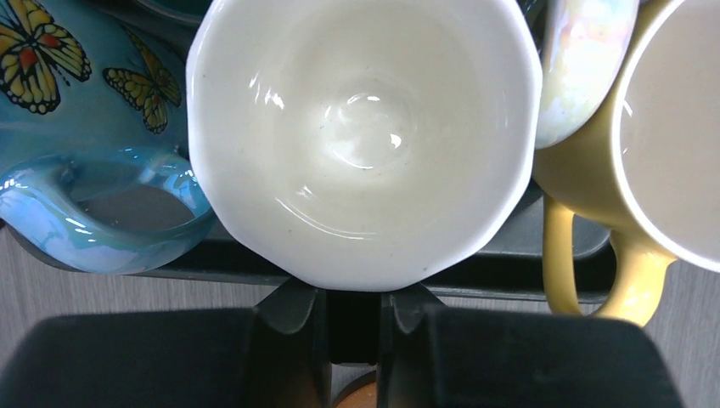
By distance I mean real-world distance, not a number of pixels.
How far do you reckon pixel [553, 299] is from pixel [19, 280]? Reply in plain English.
The segment joining pixel [553, 299] and pixel [19, 280] has a length of 29.6 centimetres.

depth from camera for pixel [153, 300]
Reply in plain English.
The distance between the camera and pixel [153, 300] comes out to 22.2 centimetres.

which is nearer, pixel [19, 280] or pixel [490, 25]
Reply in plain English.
Looking at pixel [19, 280] and pixel [490, 25], the camera sits closer to pixel [490, 25].

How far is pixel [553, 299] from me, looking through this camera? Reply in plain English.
The depth of pixel [553, 299] is 12.9 centimetres.

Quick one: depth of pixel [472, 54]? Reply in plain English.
The distance from the camera to pixel [472, 54] is 8.8 centimetres.

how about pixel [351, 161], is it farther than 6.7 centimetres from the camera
Yes

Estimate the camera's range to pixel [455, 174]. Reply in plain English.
Measured from the camera, pixel [455, 174] is 9.7 centimetres away.

